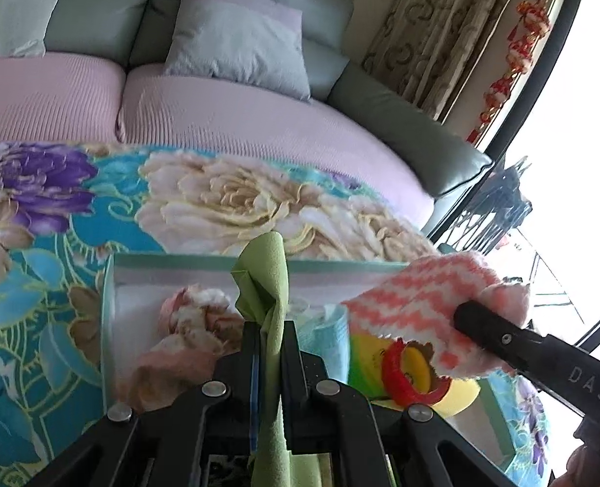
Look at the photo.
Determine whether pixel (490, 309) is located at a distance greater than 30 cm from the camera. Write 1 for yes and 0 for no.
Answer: 0
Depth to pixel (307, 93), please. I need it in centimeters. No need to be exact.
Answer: 78
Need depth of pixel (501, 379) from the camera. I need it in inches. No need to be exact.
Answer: 10
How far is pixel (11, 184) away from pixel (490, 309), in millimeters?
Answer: 364
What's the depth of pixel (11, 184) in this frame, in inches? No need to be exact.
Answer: 7
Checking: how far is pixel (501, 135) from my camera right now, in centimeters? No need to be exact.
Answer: 109
